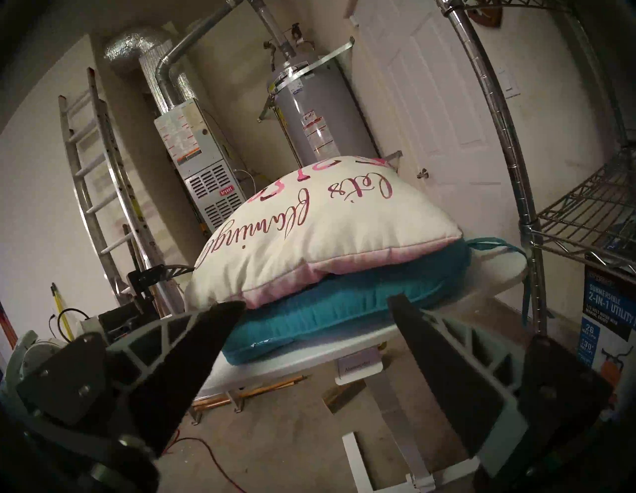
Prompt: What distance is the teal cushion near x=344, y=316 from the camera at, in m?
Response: 0.344 meters

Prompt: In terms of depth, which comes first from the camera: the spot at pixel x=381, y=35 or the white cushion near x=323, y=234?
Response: the white cushion near x=323, y=234

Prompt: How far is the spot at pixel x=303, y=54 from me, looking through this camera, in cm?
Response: 173.3 centimeters

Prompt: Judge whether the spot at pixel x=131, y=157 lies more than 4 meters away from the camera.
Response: no

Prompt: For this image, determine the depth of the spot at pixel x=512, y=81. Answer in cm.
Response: 64.3 centimeters

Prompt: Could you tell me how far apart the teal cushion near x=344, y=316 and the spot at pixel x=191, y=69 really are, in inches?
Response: 99.4 inches

